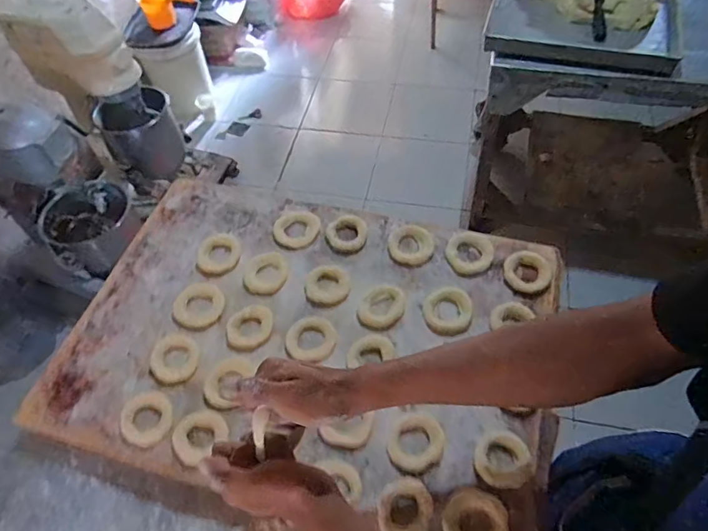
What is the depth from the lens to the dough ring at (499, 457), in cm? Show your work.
Opposite edges: (473, 461), (533, 461)
True size across the view ≈ 6.5 cm
Size in the image = 533 - 473 = 60 px
Focal length ≈ 490 px
Distance from the camera = focal length × true size / size in the image = 490 × 6.5 / 60 = 53.1 cm
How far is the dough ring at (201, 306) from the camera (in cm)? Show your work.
Opposite edges: (172, 306), (225, 306)
True size across the view ≈ 7.0 cm
Size in the image = 225 - 172 = 53 px
Distance from the camera = focal length × true size / size in the image = 490 × 7.0 / 53 = 64.7 cm
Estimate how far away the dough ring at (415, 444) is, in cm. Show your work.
Opposite edges: (415, 412), (415, 476)
True size across the view ≈ 7.2 cm
Size in the image = 476 - 412 = 64 px
Distance from the camera = focal length × true size / size in the image = 490 × 7.2 / 64 = 55.1 cm
